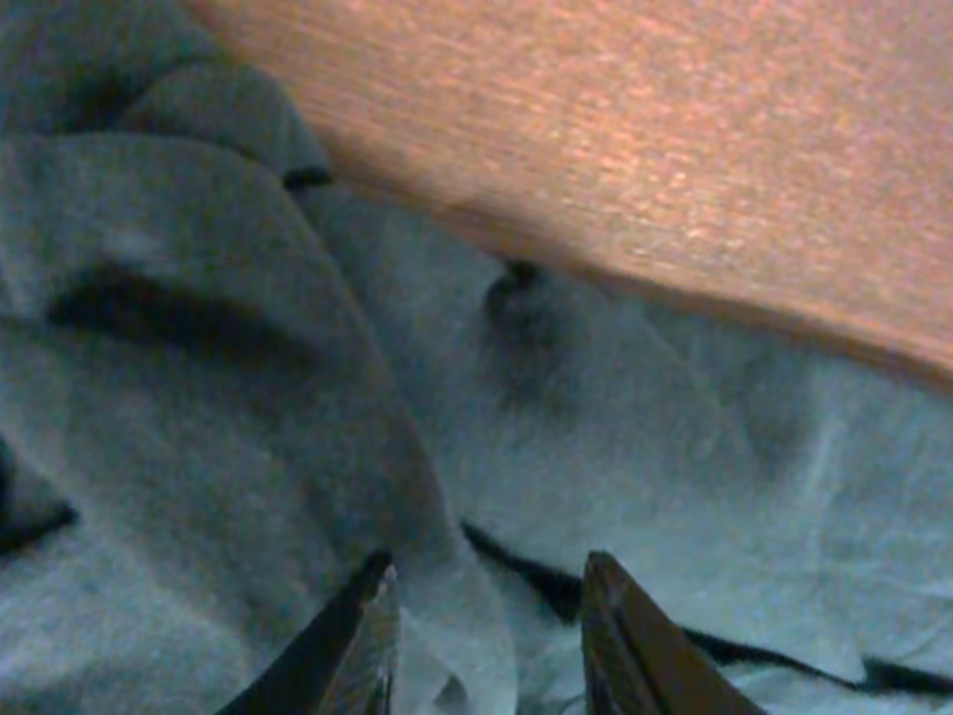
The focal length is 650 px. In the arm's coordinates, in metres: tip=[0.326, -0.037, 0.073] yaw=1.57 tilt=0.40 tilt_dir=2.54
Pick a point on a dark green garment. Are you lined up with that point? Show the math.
Dark green garment: pixel (656, 437)
Where the gripper would land: (431, 464)
Error right in the picture ~ 0.058 m
Error up in the picture ~ 0.005 m
Picture right, in the arm's axes = (cos(yaw), sin(yaw)) = (cos(1.57), sin(1.57)) = (0.001, 1.000)
Picture up, in the arm's axes = (-sin(yaw), cos(yaw)) = (-1.000, 0.001)
Move = error right * picture right + error up * picture up = 0.058 * (0.001, 1.000) + 0.005 * (-1.000, 0.001) = (-0.005, 0.058) m
Goal = tip + move = (0.326, -0.037) + (-0.005, 0.058) = (0.321, 0.021) m
Length of the move = sqrt((-0.005)**2 + 0.058**2) = 0.058 m
Lined up (within 0.02 m)? 0.058 >= 0.02, so no
